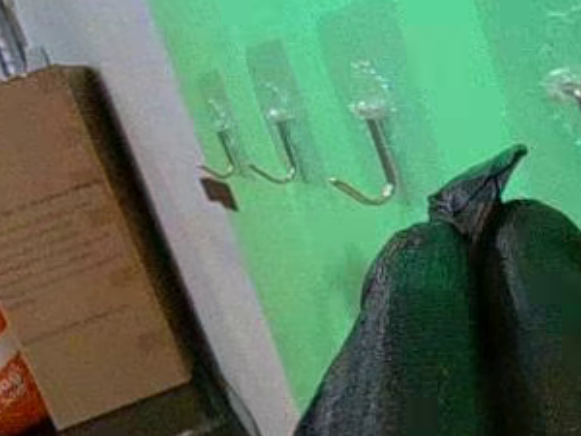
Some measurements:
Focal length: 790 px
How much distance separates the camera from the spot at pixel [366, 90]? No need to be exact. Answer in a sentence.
Looking through the camera, the spot at pixel [366, 90] is about 21cm away.
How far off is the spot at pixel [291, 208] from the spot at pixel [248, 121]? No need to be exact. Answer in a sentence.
The real-world distance between the spot at pixel [248, 121] and the spot at pixel [291, 208] is approximately 4cm.
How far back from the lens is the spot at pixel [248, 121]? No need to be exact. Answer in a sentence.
The z-distance from the camera to the spot at pixel [248, 121] is 35cm.
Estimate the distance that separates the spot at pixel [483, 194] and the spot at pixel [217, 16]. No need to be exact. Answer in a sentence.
The distance separating the spot at pixel [483, 194] and the spot at pixel [217, 16] is roughly 25cm.
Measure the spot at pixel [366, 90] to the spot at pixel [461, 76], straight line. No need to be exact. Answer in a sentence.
The direct distance between the spot at pixel [366, 90] and the spot at pixel [461, 76] works out to 5cm.
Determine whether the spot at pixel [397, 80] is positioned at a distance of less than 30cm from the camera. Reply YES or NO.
YES
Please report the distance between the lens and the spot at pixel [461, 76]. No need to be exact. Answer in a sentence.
Looking through the camera, the spot at pixel [461, 76] is about 16cm away.
